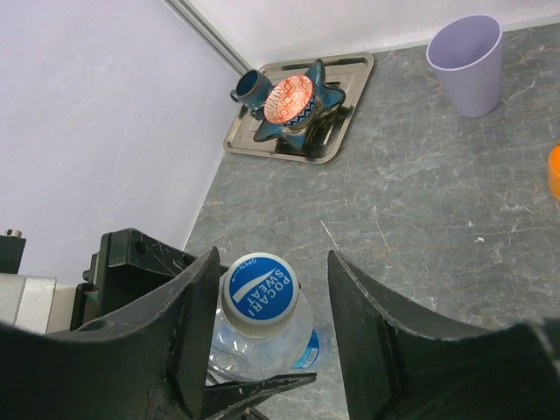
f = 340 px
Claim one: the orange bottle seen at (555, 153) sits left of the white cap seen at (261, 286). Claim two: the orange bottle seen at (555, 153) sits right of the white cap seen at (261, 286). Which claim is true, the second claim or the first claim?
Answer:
The second claim
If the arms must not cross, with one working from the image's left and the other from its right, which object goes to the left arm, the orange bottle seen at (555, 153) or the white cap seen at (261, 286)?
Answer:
The white cap
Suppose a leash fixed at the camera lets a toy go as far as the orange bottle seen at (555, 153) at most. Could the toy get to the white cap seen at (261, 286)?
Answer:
Yes
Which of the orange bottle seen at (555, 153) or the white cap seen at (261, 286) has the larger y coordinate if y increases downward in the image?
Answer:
The white cap
